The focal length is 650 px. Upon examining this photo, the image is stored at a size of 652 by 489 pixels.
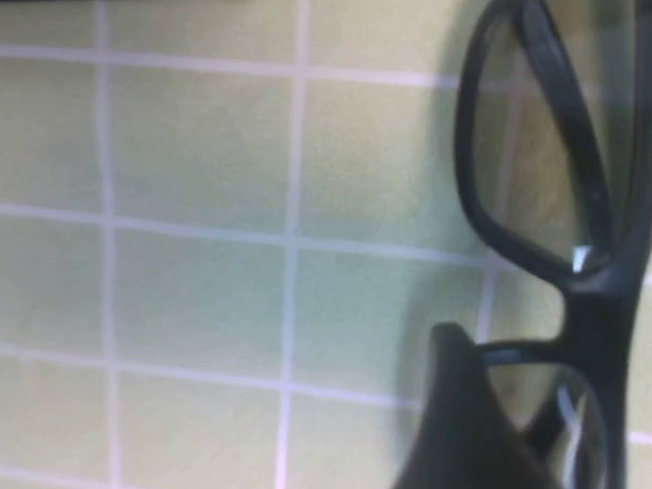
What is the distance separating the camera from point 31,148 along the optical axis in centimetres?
16.7

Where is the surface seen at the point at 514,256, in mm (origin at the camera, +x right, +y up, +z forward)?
(43, -3, 150)

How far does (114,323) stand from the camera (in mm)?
178

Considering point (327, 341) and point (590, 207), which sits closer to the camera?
point (590, 207)

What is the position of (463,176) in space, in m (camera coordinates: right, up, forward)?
(0.031, 0.016, 0.149)

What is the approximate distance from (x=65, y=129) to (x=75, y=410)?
0.079 m

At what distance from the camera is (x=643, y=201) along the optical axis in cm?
14.1

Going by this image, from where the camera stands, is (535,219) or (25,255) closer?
(535,219)

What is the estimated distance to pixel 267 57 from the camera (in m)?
0.154

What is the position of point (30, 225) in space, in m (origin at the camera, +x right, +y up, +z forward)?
(-0.078, 0.005, 0.173)

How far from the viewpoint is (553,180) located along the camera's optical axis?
14.9 centimetres

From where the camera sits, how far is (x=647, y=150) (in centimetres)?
13.9

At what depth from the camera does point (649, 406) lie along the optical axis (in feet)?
0.518

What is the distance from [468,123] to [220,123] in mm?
59

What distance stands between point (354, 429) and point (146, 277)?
6.9cm

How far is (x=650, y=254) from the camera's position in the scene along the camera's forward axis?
147 mm

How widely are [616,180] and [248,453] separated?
0.386 ft

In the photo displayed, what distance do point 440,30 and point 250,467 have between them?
4.90 inches

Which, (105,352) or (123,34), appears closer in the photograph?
(123,34)

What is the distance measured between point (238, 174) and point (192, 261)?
2.7 cm

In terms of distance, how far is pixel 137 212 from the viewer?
0.169 metres
